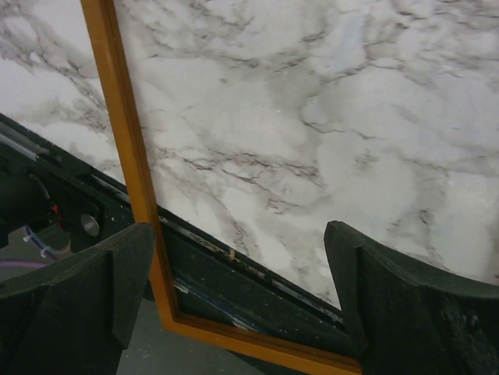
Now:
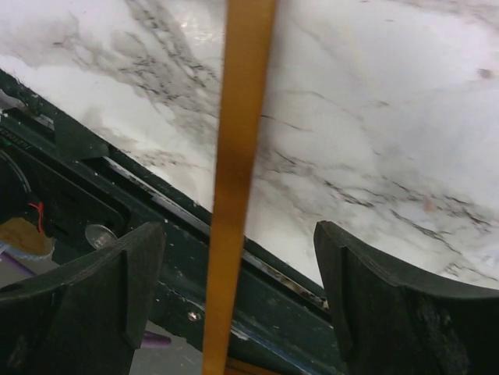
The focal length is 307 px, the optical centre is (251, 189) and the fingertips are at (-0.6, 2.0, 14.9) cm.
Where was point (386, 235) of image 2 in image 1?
[227, 187]
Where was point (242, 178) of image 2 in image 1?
[132, 165]
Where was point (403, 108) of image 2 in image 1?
[199, 107]
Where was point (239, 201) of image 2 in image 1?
[136, 179]
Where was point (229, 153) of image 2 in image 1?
[122, 151]
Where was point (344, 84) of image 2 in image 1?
[170, 102]
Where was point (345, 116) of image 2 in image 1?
[177, 118]
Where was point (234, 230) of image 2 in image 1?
[139, 195]
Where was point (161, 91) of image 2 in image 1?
[98, 125]
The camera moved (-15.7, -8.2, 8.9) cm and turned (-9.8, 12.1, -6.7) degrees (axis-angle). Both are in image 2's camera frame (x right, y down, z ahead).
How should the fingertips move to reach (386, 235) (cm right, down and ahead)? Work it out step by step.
Match in image 1: (227, 187)
Lens distortion: small
Without the rotation = (227, 187) rotated by (9.8, -12.1, 6.7) degrees = (162, 126)
Parallax in x = 162 - 386 = -224 px
Pixels from centre = 162 - 251 = -89 px
Depth = (focal length * move right - pixels from centre * move ahead) / parallax = (307 * (-15.7) - (-89) * 8.9) / (-224) = (-4819.9 - (-792.1)) / (-224) = -4027.8 / (-224) = 18.0 cm
Right of the camera = (x - centre x) * depth / focal length = (386 - 251) * 18.0 / 307 = 7.9 cm
Down from the camera = (y - centre y) * depth / focal length = (235 - 189) * 18.0 / 307 = 2.7 cm
Offset = (right, down, depth) - fingertips = (7.9, 2.7, 18.0) - (-0.6, 2.0, 14.9) = (8.5, 0.7, 3.1) cm
If I closed now, would that point be between the fingertips? no
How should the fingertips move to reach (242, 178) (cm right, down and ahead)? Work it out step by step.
Match in image 1: (132, 165)
Lens distortion: small
Without the rotation = (132, 165) rotated by (9.8, -12.1, 6.7) degrees = (51, 84)
Parallax in x = 51 - 242 = -191 px
Pixels from centre = 51 - 251 = -200 px
Depth = (focal length * move right - pixels from centre * move ahead) / parallax = (307 * (-15.7) - (-200) * 8.9) / (-191) = (-4819.9 - (-1780)) / (-191) = -3039.9 / (-191) = 15.9 cm
Right of the camera = (x - centre x) * depth / focal length = (242 - 251) * 15.9 / 307 = -0.5 cm
Down from the camera = (y - centre y) * depth / focal length = (178 - 189) * 15.9 / 307 = -0.6 cm
Offset = (right, down, depth) - fingertips = (-0.5, -0.6, 15.9) - (-0.6, 2.0, 14.9) = (0.1, -2.6, 1.0) cm
If I closed now, would that point be between the fingertips? no
